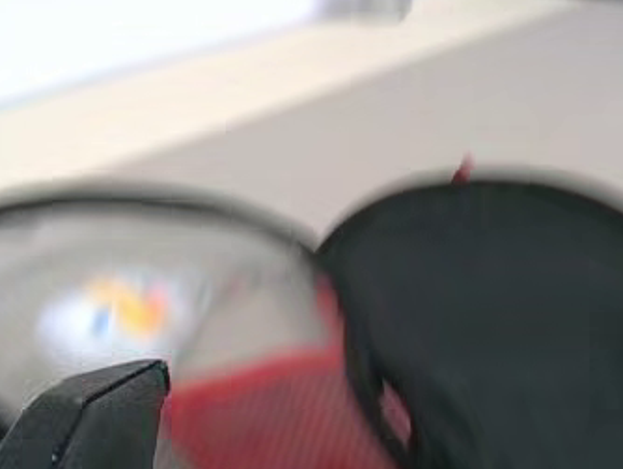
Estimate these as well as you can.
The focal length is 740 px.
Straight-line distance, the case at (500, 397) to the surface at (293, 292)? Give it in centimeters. About 12.1 cm
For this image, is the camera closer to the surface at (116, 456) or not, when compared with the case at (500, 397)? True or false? True
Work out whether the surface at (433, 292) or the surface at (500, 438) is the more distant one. The surface at (433, 292)
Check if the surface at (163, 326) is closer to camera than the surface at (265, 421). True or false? False
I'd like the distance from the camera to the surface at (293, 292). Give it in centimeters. About 35.5 cm
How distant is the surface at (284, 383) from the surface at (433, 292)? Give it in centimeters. About 9.5 cm
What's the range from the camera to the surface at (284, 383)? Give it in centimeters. About 27.8 cm
